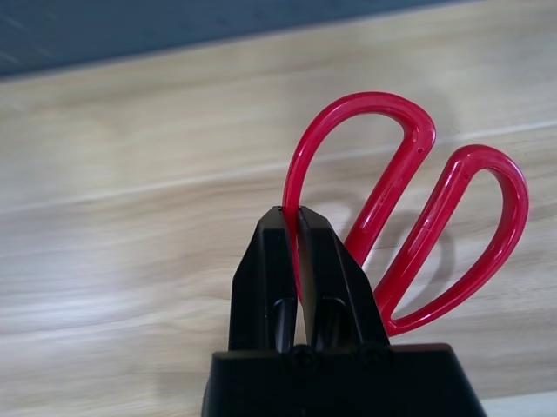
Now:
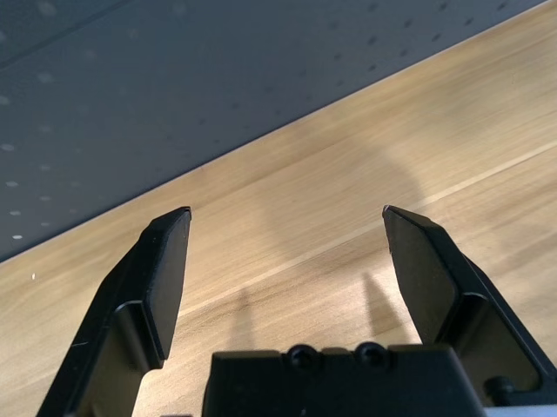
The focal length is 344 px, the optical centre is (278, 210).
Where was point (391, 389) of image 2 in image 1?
on the gripper
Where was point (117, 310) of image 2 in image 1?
on the gripper
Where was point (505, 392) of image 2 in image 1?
on the gripper
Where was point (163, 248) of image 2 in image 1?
on the gripper
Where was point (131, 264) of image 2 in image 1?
on the gripper
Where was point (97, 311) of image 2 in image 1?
on the gripper
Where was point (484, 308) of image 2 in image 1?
on the gripper
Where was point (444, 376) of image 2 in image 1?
on the gripper
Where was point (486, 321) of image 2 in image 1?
on the gripper
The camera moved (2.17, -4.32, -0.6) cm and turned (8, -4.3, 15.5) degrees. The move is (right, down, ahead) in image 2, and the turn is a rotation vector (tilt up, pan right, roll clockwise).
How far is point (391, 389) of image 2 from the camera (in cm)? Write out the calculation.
Same point in image 1: it moves with the camera, so can't triangulate
Depth by eye ≈ 5.7 cm
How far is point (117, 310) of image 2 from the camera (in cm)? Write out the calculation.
Same point in image 1: it moves with the camera, so can't triangulate
Depth by eye ≈ 7.5 cm
